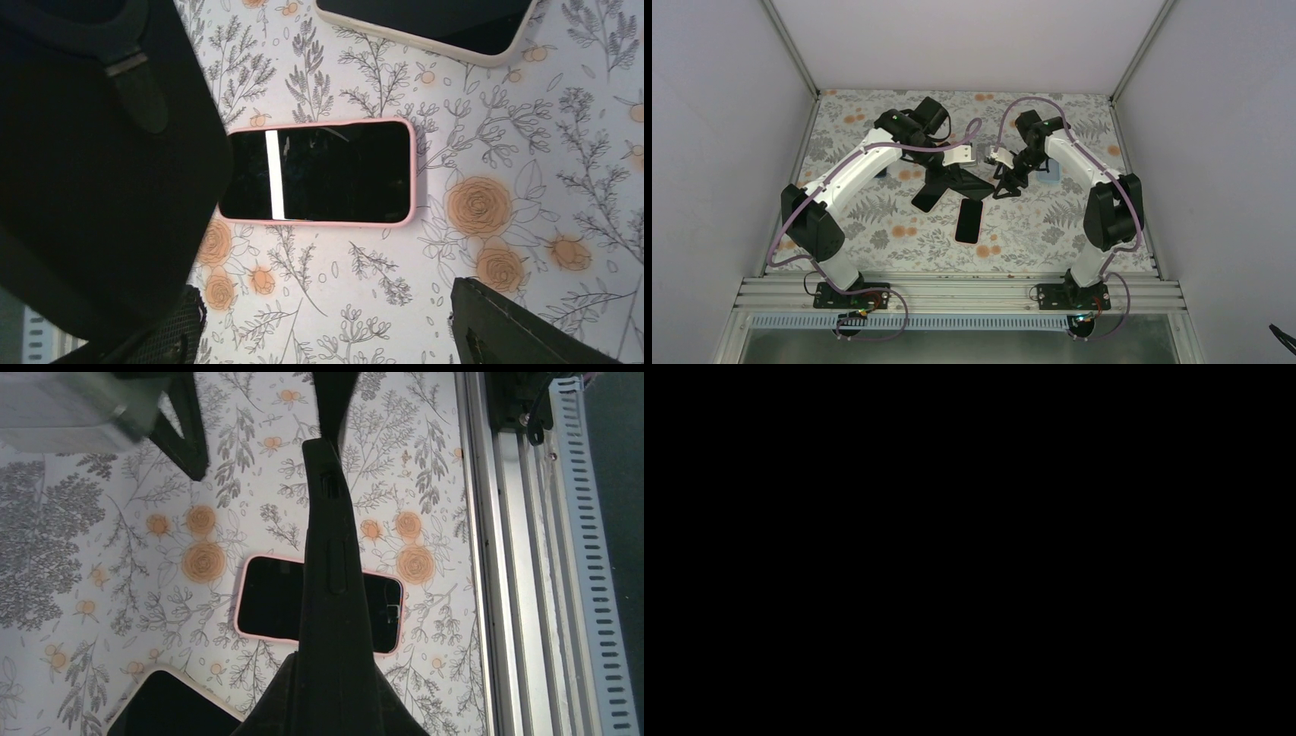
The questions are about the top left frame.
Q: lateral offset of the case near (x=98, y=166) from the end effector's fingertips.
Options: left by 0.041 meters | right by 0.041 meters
left by 0.041 meters
